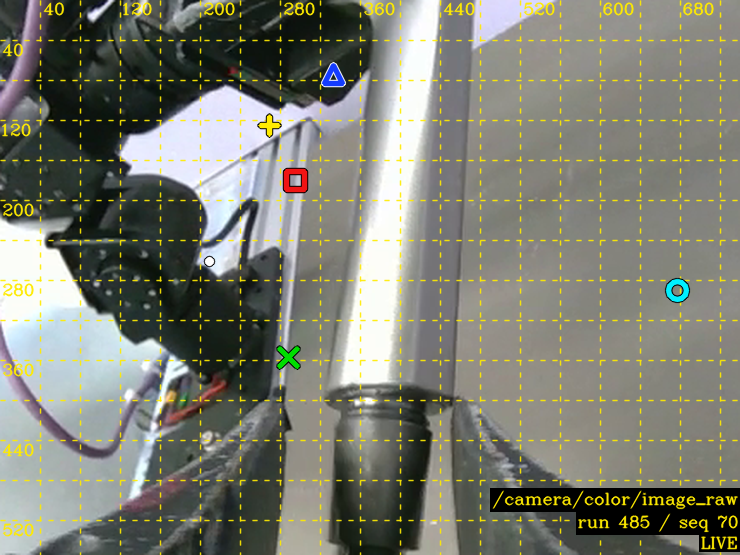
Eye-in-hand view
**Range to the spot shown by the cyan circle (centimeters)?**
32.2

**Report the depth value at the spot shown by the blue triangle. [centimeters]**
26.4

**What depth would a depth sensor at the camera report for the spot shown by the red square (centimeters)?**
64.7

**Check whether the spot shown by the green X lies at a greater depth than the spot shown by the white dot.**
No.

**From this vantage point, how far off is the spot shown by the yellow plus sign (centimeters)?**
73.0

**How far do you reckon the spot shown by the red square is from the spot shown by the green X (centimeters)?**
23.0

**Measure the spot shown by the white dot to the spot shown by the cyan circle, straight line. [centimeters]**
42.2

